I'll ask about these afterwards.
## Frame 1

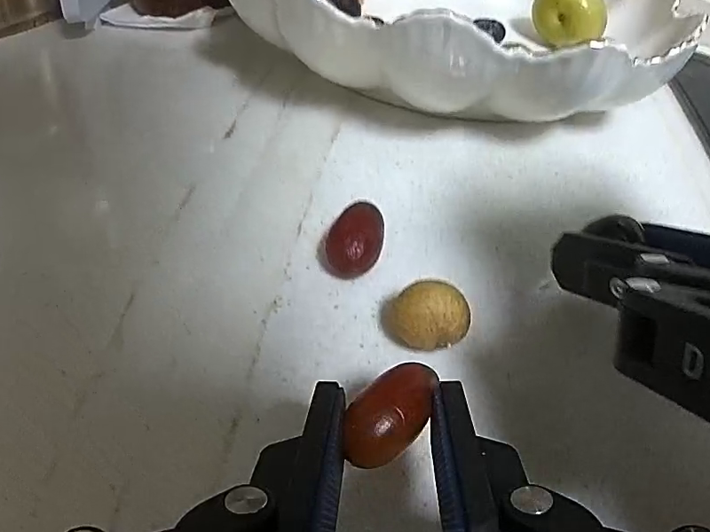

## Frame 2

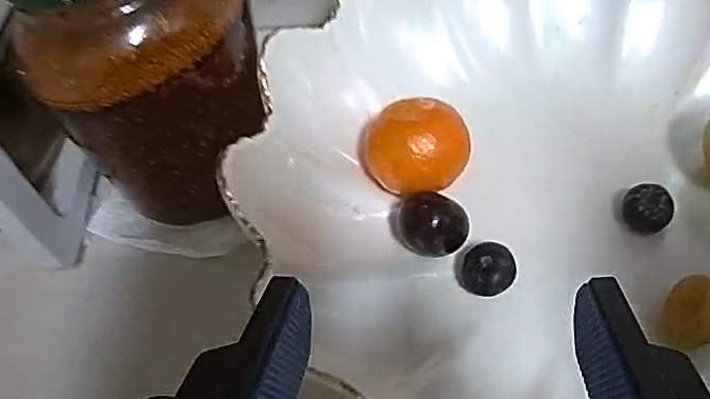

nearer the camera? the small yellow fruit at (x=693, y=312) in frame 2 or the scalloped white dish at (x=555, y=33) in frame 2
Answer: the small yellow fruit
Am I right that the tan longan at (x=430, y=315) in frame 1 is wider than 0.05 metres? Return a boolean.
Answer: false
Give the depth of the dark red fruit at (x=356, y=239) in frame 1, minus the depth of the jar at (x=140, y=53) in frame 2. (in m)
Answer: -0.028 metres
